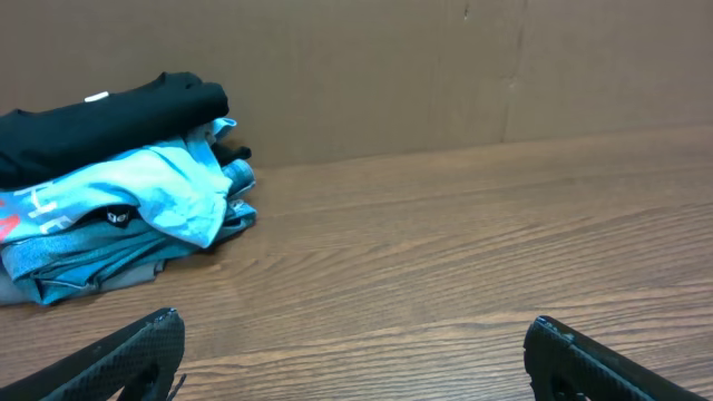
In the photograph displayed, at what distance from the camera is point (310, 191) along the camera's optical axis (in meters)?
0.531

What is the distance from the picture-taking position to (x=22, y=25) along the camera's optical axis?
1.489 feet

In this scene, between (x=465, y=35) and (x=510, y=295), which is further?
(x=465, y=35)

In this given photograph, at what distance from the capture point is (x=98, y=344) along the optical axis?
7.0 cm

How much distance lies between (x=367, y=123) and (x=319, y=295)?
1.106 feet

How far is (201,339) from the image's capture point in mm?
306

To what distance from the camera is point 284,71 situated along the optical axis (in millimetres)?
535

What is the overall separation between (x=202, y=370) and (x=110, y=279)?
0.158 meters

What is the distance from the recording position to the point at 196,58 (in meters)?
0.505

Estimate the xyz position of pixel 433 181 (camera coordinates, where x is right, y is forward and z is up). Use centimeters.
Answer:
(11.3, 53.9, 3.1)

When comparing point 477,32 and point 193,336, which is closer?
point 193,336

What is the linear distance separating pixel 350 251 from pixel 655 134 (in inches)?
25.35

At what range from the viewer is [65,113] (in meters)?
0.389

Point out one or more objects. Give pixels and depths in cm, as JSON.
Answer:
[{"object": "black T-shirt", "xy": [106, 123], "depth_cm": 35.2}, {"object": "brown cardboard wall", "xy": [447, 67], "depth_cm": 57.4}]

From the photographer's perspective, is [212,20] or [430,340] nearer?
[430,340]

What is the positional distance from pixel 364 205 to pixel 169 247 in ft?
0.780

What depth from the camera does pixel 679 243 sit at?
388mm

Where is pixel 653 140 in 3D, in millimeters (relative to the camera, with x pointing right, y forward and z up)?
(527, 638, 108)
